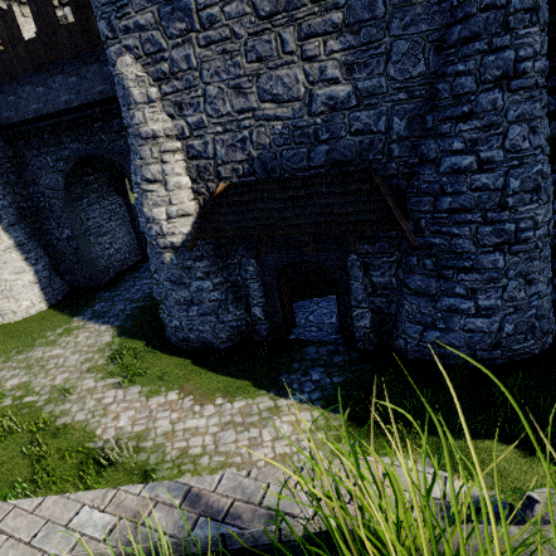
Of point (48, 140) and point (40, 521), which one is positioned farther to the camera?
point (48, 140)

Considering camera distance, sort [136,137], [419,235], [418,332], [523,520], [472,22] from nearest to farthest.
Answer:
[523,520]
[472,22]
[419,235]
[418,332]
[136,137]

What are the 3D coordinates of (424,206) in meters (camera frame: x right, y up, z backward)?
(3.37, 1.65, -9.76)

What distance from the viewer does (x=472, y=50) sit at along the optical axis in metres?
8.31

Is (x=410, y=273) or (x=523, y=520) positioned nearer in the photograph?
(x=523, y=520)

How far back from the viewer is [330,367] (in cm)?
1165

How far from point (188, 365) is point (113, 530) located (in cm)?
1038

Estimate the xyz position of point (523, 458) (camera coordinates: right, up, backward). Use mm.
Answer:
(4531, -3364, -7915)

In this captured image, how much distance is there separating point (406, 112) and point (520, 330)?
567 cm

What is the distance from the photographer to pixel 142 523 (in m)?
2.71

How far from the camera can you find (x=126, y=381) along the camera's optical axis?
12.2 m

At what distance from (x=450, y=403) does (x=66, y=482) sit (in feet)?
29.9

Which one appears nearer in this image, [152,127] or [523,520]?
[523,520]

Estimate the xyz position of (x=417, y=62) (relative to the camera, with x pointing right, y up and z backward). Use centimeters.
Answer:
(291, 458, -889)

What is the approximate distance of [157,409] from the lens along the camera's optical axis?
11.1m

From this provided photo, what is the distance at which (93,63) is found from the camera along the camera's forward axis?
14.4 meters

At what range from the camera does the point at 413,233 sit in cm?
1031

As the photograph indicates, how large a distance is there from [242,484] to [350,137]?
8.85 meters

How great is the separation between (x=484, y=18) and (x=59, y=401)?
47.5 ft

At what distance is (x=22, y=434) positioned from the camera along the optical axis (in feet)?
35.9

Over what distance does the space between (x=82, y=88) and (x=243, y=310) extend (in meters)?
10.7

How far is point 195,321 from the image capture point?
13299 mm

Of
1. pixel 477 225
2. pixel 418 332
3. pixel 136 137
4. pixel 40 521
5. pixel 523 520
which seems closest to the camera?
pixel 523 520
